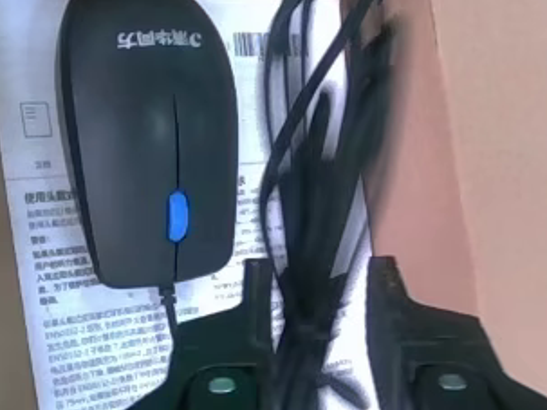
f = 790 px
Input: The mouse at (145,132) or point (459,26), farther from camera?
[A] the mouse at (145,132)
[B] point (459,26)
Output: B
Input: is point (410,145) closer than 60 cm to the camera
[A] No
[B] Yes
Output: B
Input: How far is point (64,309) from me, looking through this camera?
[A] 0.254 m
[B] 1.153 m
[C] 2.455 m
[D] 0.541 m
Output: A
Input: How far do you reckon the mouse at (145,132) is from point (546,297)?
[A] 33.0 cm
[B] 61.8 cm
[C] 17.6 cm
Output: C
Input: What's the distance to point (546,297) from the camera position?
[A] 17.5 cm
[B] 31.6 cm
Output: B
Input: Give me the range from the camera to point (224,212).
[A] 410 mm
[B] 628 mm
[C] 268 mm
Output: C
